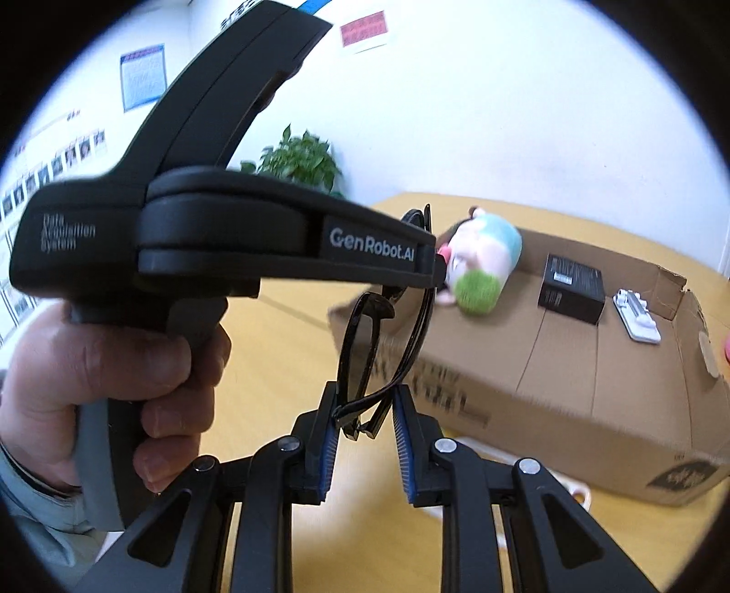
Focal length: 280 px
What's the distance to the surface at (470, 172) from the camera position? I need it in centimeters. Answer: The surface at (470, 172) sits about 84.4 centimeters away.
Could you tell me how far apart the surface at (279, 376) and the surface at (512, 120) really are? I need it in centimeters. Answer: Looks like 94.3 centimeters.
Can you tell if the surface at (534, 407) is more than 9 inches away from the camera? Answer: No.
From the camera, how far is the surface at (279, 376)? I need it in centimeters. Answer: About 33.3 centimeters from the camera.
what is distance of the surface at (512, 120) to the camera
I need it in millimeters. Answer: It's 636 millimeters away.
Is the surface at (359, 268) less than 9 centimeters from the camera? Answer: Yes.
